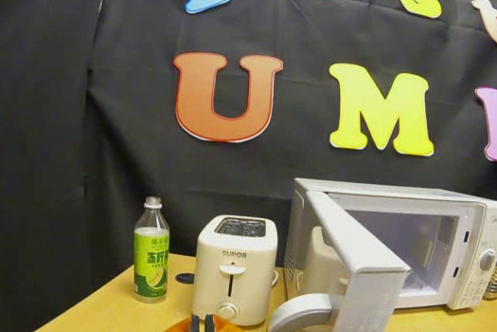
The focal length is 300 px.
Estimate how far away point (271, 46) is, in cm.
80.3
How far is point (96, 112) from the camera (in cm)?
84.8
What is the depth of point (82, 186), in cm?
84.7
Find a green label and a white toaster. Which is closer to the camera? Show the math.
Green label: pixel (150, 247), depth ~ 47.1 cm
White toaster: pixel (239, 239), depth ~ 42.4 cm
Depths: 42.4 < 47.1
Closer to the camera: white toaster
